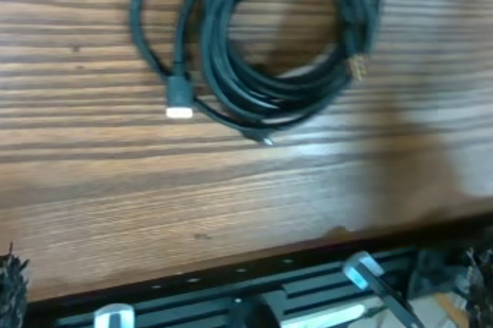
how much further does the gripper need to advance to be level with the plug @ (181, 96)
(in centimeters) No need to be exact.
17 cm
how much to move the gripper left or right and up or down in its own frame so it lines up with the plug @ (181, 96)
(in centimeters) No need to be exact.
left 4 cm and down 3 cm
